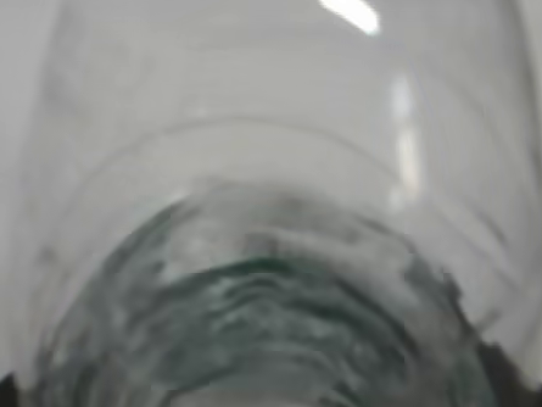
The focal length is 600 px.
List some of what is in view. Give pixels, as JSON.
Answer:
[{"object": "cestbon bottle", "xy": [286, 249]}]

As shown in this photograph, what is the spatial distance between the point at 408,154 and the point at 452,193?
29 mm

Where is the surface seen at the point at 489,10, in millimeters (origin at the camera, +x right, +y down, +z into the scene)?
(139, -124, 382)

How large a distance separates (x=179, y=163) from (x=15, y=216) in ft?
0.224

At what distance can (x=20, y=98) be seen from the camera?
297 mm

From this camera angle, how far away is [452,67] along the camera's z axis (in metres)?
0.325

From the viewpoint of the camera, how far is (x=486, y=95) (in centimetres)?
30.6

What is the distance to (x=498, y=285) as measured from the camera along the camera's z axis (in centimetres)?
21.1

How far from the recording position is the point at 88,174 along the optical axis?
24.9 centimetres

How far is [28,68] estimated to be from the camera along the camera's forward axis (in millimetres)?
320

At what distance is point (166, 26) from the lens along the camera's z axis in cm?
35.1

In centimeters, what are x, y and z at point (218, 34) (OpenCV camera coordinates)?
(-3.1, -9.9, 34.5)

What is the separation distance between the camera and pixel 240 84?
1.000ft

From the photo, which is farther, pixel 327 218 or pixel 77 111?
pixel 77 111

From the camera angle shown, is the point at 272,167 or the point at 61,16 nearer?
the point at 272,167

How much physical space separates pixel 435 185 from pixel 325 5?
179 millimetres

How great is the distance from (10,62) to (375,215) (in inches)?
8.74
